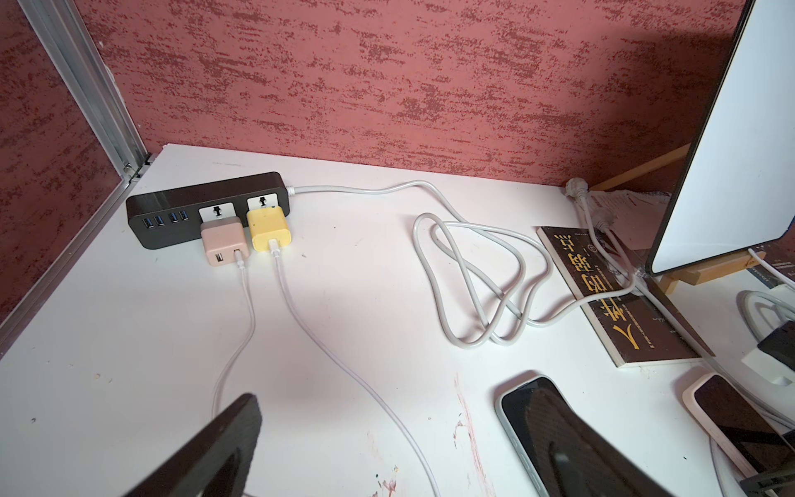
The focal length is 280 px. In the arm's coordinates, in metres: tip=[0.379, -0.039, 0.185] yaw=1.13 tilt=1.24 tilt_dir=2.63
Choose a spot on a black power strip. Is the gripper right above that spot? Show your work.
Black power strip: pixel (164, 214)
Spot straight below the gripper: (352, 476)
Error right in the picture ≈ -0.218 m
Error up in the picture ≈ 0.193 m
Picture right, in the arm's axes = (cos(yaw), sin(yaw)) = (cos(1.13), sin(1.13)) = (0.427, 0.904)
Picture up, in the arm's axes = (-sin(yaw), cos(yaw)) = (-0.904, 0.427)
Move = error right × picture right + error up × picture up = -0.218 × (0.427, 0.904) + 0.193 × (-0.904, 0.427) = (-0.268, -0.115) m
New position = tip + move = (0.379, -0.039) + (-0.268, -0.115) = (0.111, -0.154) m
Distance to move = √((-0.268)² + (-0.115)²) = 0.292 m
Lined up (within 0.02 m)? 0.292 ≥ 0.02, so no
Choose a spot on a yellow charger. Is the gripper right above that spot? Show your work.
Yellow charger: pixel (266, 220)
Spot straight below the gripper: (352, 476)
Error right in the picture ≈ -0.127 m
Error up in the picture ≈ 0.223 m
Picture right, in the arm's axes = (cos(yaw), sin(yaw)) = (cos(1.13), sin(1.13)) = (0.427, 0.904)
Picture up, in the arm's axes = (-sin(yaw), cos(yaw)) = (-0.904, 0.427)
Move = error right × picture right + error up × picture up = -0.127 × (0.427, 0.904) + 0.223 × (-0.904, 0.427) = (-0.256, -0.020) m
New position = tip + move = (0.379, -0.039) + (-0.256, -0.020) = (0.123, -0.059) m
Distance to move = √((-0.256)² + (-0.020)²) = 0.257 m
Lined up (within 0.02 m)? 0.257 ≥ 0.02, so no
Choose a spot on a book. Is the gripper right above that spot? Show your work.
Book: pixel (642, 340)
Spot straight below the gripper: (352, 476)
Error right in the picture ≈ 0.338 m
Error up in the picture ≈ 0.127 m
Picture right, in the arm's axes = (cos(yaw), sin(yaw)) = (cos(1.13), sin(1.13)) = (0.427, 0.904)
Picture up, in the arm's axes = (-sin(yaw), cos(yaw)) = (-0.904, 0.427)
Move = error right × picture right + error up × picture up = 0.338 × (0.427, 0.904) + 0.127 × (-0.904, 0.427) = (0.030, 0.360) m
New position = tip + move = (0.379, -0.039) + (0.030, 0.360) = (0.409, 0.321) m
Distance to move = √(0.030² + 0.360²) = 0.361 m
Lined up (within 0.02 m)? 0.361 ≥ 0.02, so no
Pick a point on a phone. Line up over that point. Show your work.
Phone: pixel (724, 406)
Spot straight below the gripper: (352, 476)
Error right in the picture ≈ 0.397 m
Error up in the picture ≈ 0.061 m
Picture right, in the arm's axes = (cos(yaw), sin(yaw)) = (cos(1.13), sin(1.13)) = (0.427, 0.904)
Picture up, in the arm's axes = (-sin(yaw), cos(yaw)) = (-0.904, 0.427)
Move = error right × picture right + error up × picture up = 0.397 × (0.427, 0.904) + 0.061 × (-0.904, 0.427) = (0.114, 0.385) m
New position = tip + move = (0.379, -0.039) + (0.114, 0.385) = (0.493, 0.346) m
Distance to move = √(0.114² + 0.385²) = 0.402 m
Lined up to begin with (within 0.02 m)? 0.402 ≥ 0.02, so no
